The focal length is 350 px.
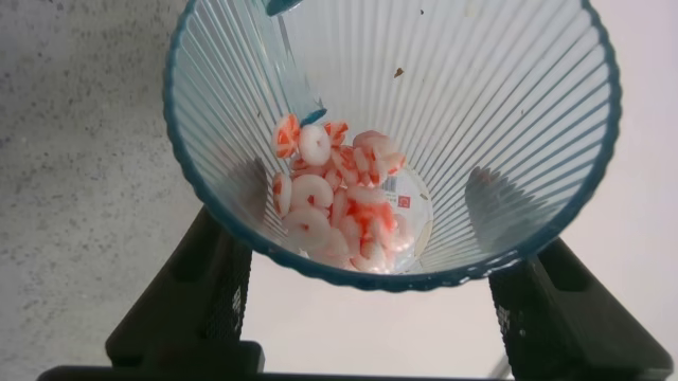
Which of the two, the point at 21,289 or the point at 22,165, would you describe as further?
the point at 21,289

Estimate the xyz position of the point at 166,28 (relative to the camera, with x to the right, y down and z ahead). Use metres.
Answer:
(-0.133, -0.131, 0.268)

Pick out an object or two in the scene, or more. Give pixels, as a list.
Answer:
- cup (445,138)
- solid (344,206)

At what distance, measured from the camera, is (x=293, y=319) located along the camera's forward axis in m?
0.479

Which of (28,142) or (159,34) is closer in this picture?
(28,142)

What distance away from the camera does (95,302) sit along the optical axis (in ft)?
0.946

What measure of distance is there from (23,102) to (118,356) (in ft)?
0.673

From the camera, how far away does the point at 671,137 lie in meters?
0.312

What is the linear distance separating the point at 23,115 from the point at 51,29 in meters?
0.052

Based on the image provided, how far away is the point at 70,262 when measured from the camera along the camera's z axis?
0.253 m

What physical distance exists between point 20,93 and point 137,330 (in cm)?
20.1

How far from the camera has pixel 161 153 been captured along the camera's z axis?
30.7cm

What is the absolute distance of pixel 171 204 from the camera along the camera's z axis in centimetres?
34.4

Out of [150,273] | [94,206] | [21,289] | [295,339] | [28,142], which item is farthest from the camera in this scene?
[295,339]

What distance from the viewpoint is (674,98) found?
30.6 cm

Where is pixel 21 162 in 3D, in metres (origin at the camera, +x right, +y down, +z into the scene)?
(-0.185, -0.019, 0.200)

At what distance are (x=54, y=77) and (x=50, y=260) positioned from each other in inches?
4.91

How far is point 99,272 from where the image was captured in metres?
0.282
